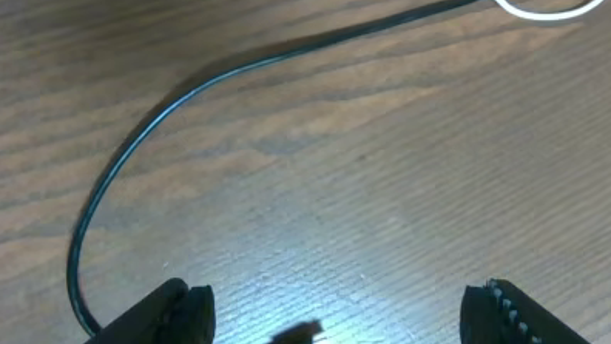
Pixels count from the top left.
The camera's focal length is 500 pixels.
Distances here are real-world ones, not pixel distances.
distance the spot at pixel (489, 57) to the spot at pixel (81, 104): 22 cm.
distance the spot at pixel (56, 54) to the spot at pixel (121, 28): 3 cm.
distance the spot at pixel (246, 84) to the spot at pixel (249, 293): 10 cm.
the spot at pixel (85, 289) distance from lens: 24 cm.
